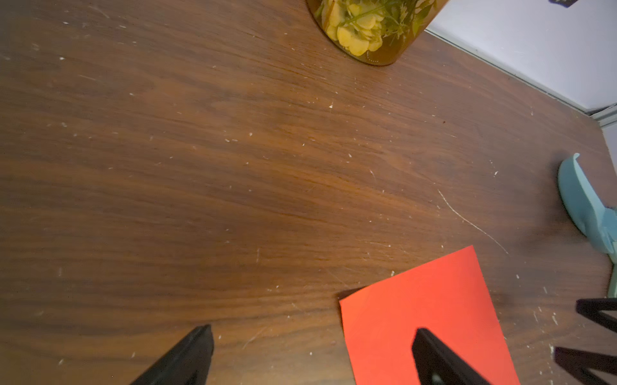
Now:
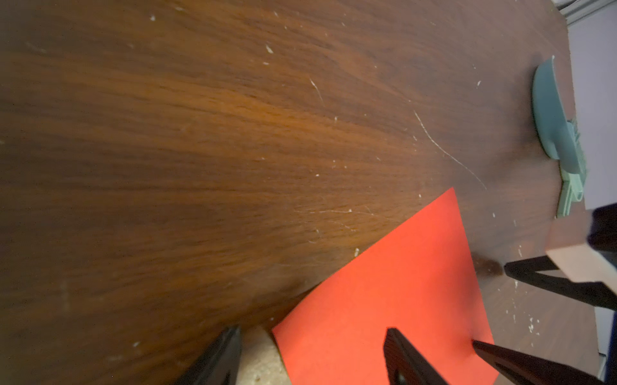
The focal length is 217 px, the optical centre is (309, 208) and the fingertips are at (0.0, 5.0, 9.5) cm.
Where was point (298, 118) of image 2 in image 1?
[361, 189]
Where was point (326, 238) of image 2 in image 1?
[373, 259]
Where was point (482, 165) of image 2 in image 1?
[502, 233]
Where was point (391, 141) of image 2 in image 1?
[420, 207]
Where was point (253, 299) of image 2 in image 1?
[329, 282]
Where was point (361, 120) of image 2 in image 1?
[399, 193]
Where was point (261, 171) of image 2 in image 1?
[340, 215]
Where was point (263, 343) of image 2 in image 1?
[331, 309]
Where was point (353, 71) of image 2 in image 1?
[395, 165]
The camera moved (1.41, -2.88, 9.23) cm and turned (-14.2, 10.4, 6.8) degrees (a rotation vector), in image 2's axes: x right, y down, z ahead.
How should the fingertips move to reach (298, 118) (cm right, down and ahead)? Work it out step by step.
Same point in image 1: (361, 189)
Lens distortion: small, but non-square pixels can throw off triangulation
Depth by eye ≈ 11.9 cm
Right of the camera ≈ -0.6 cm
Down from the camera ≈ -4.7 cm
Offset = (right, down, depth) − fingertips = (-0.6, -4.7, 11.9) − (0.0, 5.0, 9.5) = (-0.6, -9.7, 2.4) cm
Between the fingers? no
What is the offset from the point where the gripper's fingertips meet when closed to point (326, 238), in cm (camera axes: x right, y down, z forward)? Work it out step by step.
Same point in image 1: (373, 259)
Lens distortion: small
Corrected for the turn = (373, 259) rotated by (14.2, -10.4, -6.8) degrees = (333, 198)
Shift in y = 198 − 238 = -40 px
Pixels from centre = 198 − 208 = -10 px
Depth = (focal length × move down − pixels from centre × move ahead) / shift = (217 × (-2.88) − (-10) × 9.23) / (-40) = (-624.96 − (-92.3)) / (-40) = -532.66 / (-40) = 13.3 cm
Right of the camera = (x − centre x) × depth / focal length = (326 − 309) × 13.3 / 217 = 1.0 cm
Down from the camera = (y − centre y) × depth / focal length = (238 − 208) × 13.3 / 217 = 1.8 cm
Offset = (right, down, depth) − fingertips = (1.0, 1.8, 13.3) − (0.0, 5.0, 9.5) = (1.0, -3.2, 3.8) cm
Between the fingers? no
